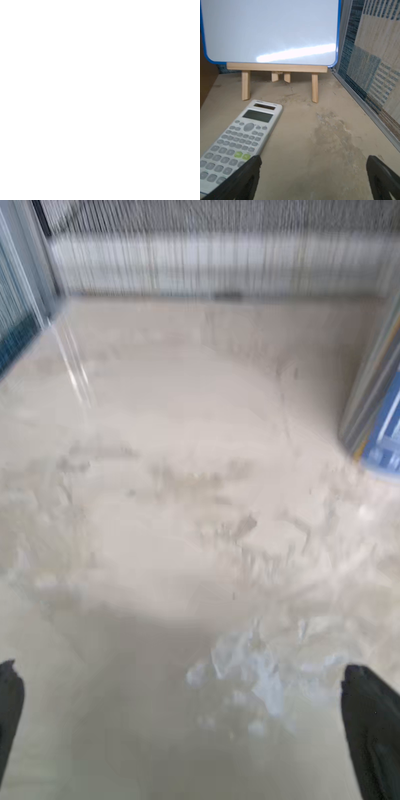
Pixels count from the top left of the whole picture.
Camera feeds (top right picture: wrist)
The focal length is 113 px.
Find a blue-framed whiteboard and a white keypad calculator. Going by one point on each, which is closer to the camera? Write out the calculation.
Blue-framed whiteboard: pixel (269, 31), depth ≈ 24.7 cm
White keypad calculator: pixel (233, 144), depth ≈ 19.2 cm
Compare the depths: 19.2 < 24.7
Answer: white keypad calculator
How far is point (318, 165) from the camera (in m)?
0.193
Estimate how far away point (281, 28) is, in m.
0.248
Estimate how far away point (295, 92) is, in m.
0.334
